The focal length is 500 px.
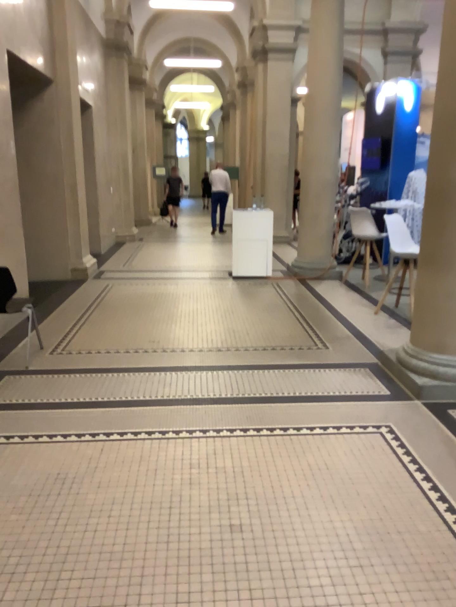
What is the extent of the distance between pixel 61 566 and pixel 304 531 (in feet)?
3.18

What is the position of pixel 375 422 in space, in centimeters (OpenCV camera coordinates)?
(89, 75, 300)

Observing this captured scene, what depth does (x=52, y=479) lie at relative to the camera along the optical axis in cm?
243

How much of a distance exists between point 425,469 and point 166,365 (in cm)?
202

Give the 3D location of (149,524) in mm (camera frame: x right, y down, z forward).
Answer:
(-328, 965, 2125)

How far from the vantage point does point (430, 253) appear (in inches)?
131

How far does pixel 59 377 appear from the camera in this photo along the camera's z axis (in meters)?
3.64

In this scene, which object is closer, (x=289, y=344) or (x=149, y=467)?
(x=149, y=467)

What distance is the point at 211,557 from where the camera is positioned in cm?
195

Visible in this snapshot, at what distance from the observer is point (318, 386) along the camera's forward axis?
138 inches

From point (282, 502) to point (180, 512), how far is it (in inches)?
18.2

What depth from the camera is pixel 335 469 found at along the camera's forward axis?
8.30 ft

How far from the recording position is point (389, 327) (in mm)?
4711

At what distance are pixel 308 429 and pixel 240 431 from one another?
15.9 inches

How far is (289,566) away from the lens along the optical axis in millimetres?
1920

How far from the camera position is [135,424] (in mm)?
2977

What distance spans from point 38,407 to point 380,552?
218cm

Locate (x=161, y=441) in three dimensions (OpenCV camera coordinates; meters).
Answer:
(-0.37, 0.81, 2.80)

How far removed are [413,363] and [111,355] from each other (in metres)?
2.29
